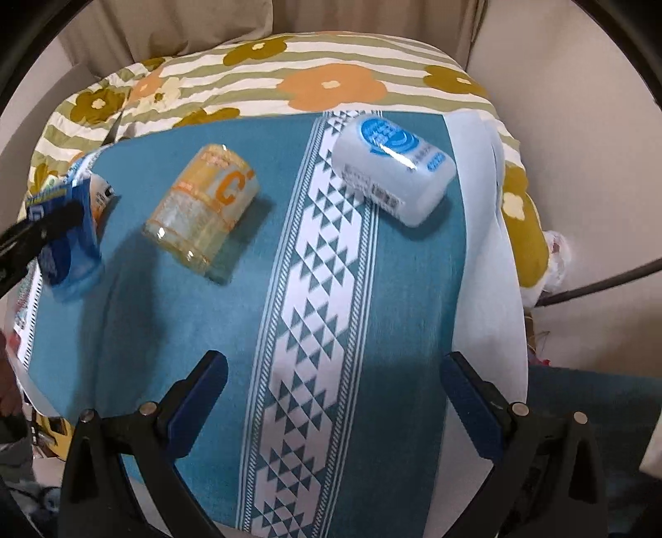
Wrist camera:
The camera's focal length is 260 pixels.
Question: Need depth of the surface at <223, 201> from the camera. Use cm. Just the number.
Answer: 15.1

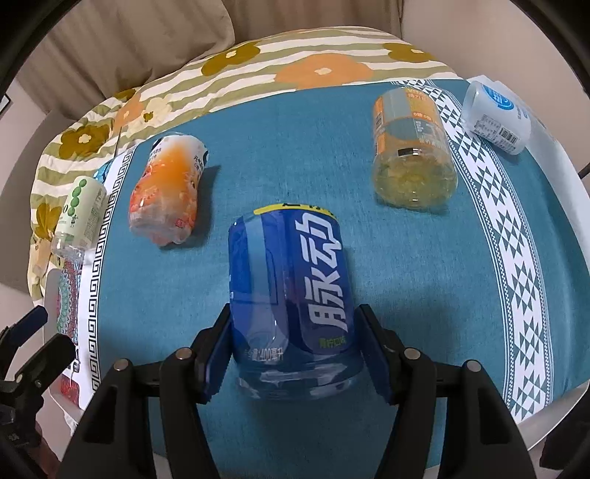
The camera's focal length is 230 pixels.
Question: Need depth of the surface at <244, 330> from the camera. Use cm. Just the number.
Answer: 8.8

